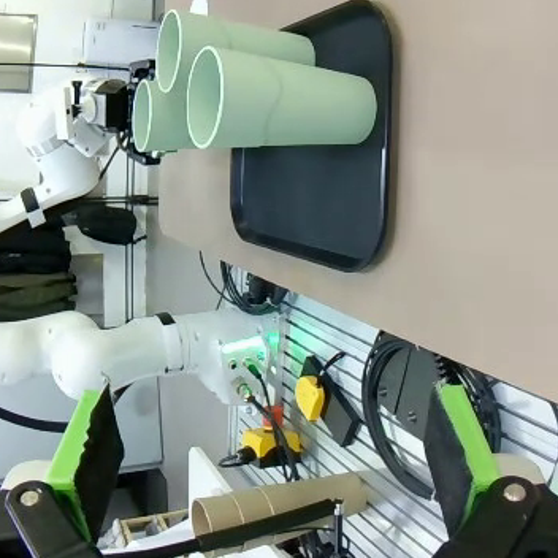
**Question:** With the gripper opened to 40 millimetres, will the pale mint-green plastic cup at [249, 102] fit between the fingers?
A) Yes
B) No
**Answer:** B)

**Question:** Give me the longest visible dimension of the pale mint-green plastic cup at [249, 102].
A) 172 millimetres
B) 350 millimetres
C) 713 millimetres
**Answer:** A)

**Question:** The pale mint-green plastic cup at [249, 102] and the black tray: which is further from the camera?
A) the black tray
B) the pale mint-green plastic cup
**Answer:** A)

